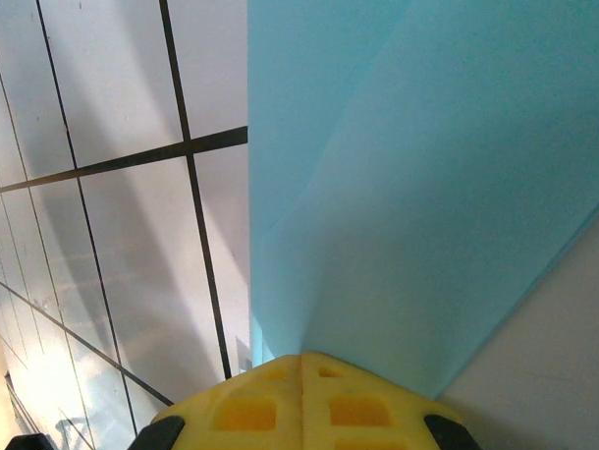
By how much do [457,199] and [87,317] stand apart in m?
0.220

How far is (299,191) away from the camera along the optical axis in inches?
3.28

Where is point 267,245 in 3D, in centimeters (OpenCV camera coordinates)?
(-0.8, 0.5, 9.4)

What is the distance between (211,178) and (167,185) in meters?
0.025

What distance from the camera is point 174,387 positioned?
0.500ft

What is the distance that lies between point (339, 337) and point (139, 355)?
4.88 inches

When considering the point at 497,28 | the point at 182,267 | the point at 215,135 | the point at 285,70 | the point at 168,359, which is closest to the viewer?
the point at 497,28

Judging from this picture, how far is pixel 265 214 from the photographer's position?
0.303 ft

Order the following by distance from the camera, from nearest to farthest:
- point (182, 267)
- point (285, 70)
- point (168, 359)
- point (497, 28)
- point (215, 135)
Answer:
point (497, 28), point (285, 70), point (215, 135), point (182, 267), point (168, 359)

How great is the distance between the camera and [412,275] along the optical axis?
0.069 meters

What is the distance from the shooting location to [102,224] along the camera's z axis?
169mm

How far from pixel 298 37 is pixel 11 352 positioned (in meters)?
0.613

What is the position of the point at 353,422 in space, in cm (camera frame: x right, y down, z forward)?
(1.0, 3.7, 7.2)

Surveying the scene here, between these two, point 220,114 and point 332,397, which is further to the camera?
point 220,114

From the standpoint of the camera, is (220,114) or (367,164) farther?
(220,114)

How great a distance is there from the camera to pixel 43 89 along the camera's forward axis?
18.5 cm

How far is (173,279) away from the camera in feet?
0.434

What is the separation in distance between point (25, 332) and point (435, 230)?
0.458 m

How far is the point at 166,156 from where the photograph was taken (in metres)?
0.119

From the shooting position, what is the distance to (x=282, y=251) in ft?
0.299

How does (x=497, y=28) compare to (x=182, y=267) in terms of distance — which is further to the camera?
(x=182, y=267)

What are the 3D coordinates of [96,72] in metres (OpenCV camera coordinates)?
(-0.074, -0.056, 0.140)

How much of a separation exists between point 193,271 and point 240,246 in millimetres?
28
